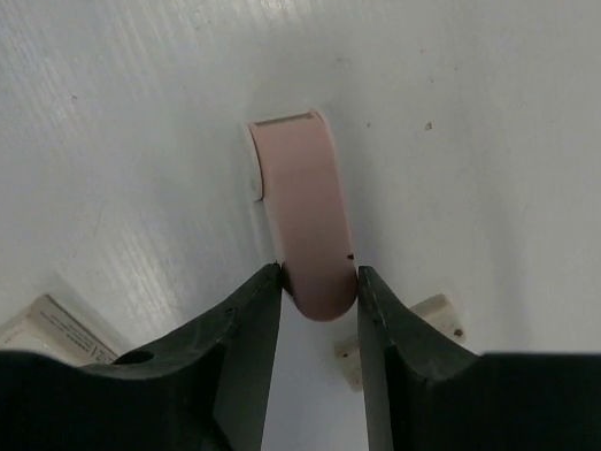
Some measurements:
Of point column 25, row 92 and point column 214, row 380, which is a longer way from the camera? point column 25, row 92
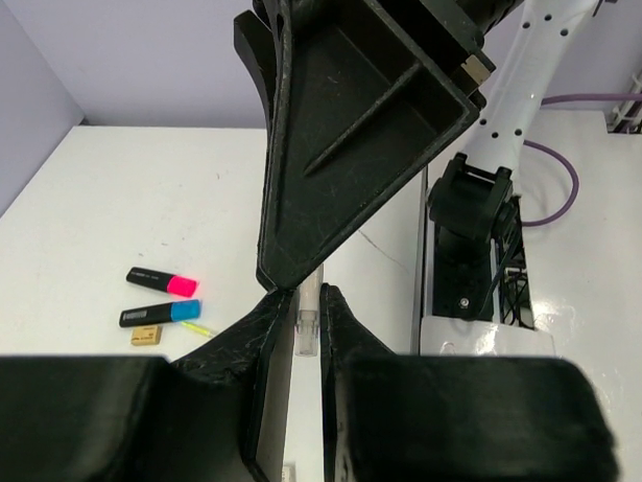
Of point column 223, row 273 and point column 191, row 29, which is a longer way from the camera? point column 191, row 29
